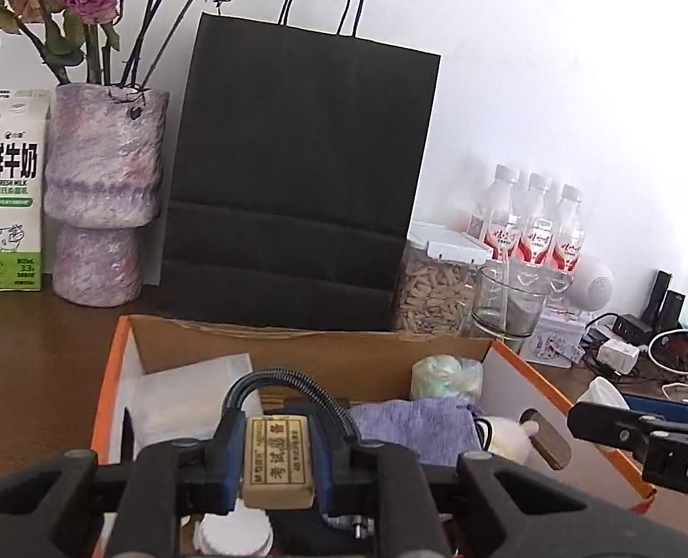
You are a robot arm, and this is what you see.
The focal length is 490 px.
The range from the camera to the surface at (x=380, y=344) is 41 cm.
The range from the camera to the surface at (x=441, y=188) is 66 cm.
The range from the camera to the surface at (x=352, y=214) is 52 cm.
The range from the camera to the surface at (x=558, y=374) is 59 cm.
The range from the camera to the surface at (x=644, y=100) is 68 cm.
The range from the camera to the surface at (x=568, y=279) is 68 cm.
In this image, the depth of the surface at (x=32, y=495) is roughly 7 cm.
